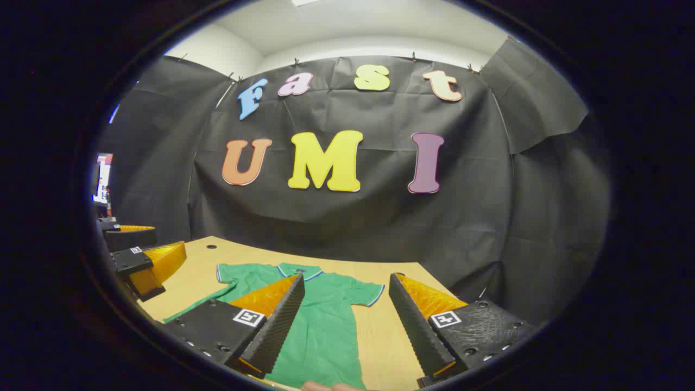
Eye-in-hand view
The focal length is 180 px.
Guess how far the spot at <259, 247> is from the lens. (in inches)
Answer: 32.0in
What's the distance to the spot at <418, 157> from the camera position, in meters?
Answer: 0.690m
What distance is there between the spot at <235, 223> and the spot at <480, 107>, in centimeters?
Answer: 154.9cm
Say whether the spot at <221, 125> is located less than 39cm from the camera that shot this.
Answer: No
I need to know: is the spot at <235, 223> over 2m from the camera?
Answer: No
